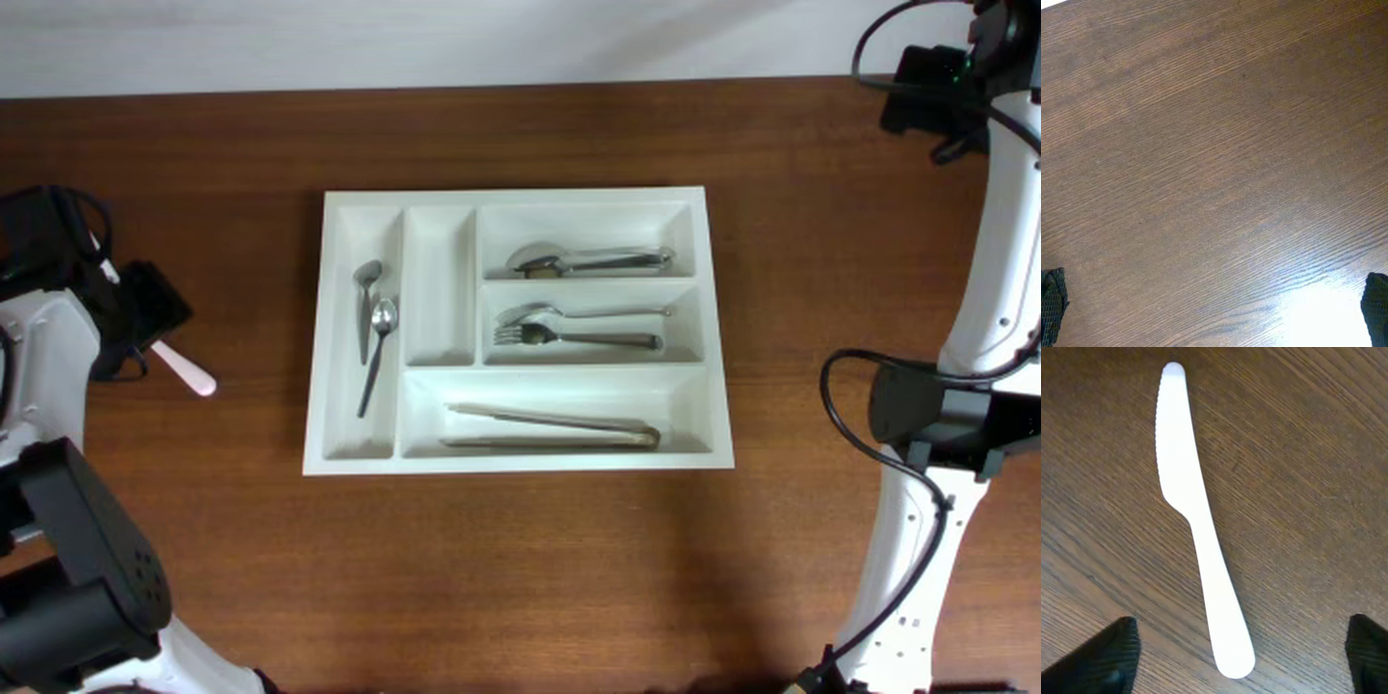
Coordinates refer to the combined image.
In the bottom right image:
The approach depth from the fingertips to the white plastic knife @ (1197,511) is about 85 millimetres.
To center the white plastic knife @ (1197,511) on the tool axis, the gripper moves 26 millimetres left and 2 millimetres up.
